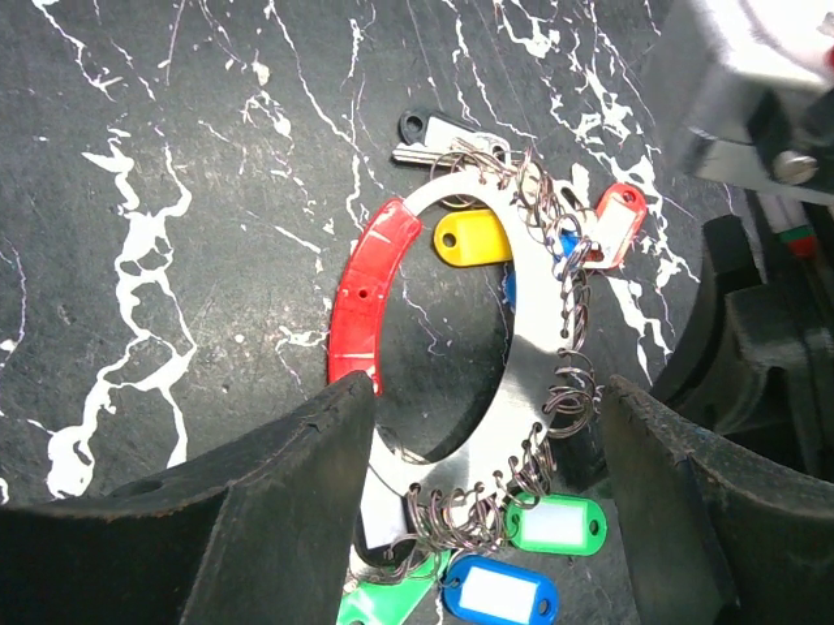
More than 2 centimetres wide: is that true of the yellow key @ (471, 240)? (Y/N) Y
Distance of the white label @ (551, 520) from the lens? The depth of the white label @ (551, 520) is 21.9 centimetres.
